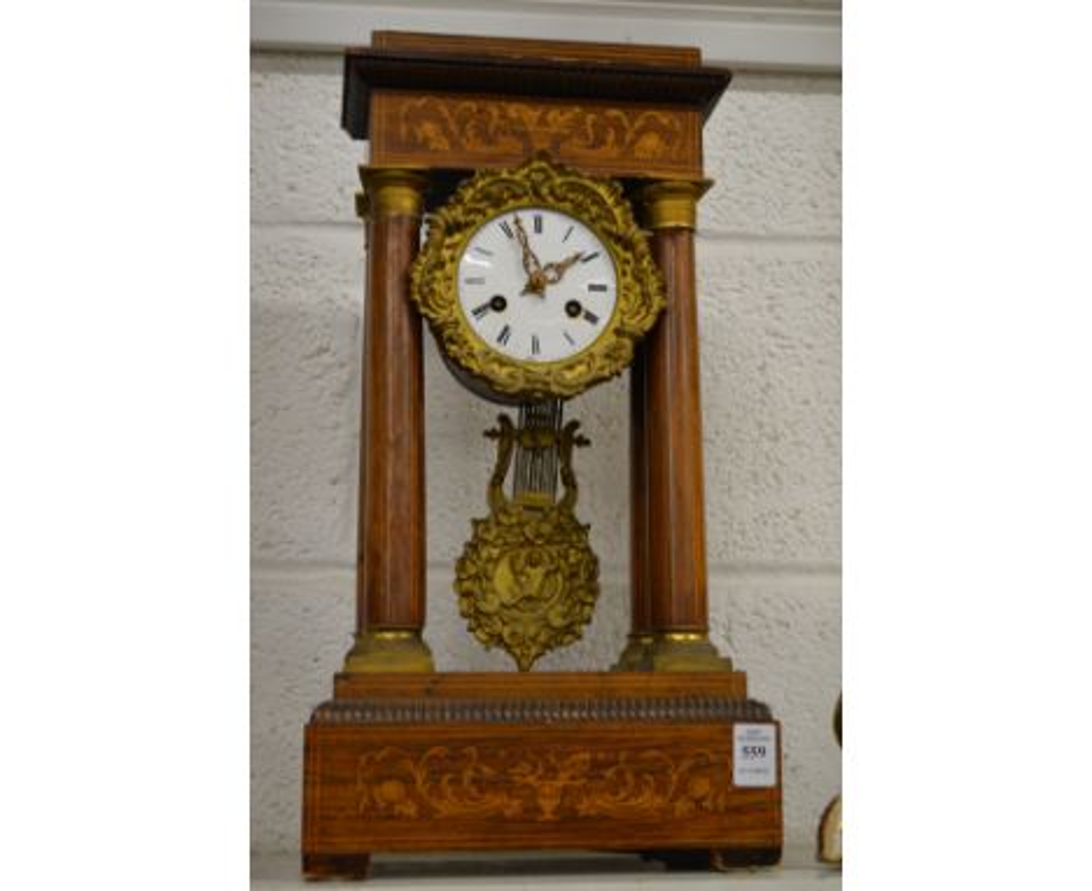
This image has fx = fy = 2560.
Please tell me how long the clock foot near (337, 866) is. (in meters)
It comes to about 0.036 m.
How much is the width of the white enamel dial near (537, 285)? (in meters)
About 0.094 m, judging by the image.
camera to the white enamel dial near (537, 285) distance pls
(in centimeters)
About 148.5 cm from the camera.
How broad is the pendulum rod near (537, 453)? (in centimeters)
The pendulum rod near (537, 453): about 2.4 cm.
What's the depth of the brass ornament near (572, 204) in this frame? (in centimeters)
Its depth is about 150.1 cm.
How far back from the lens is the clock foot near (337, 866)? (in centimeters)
About 141.7 cm from the camera.
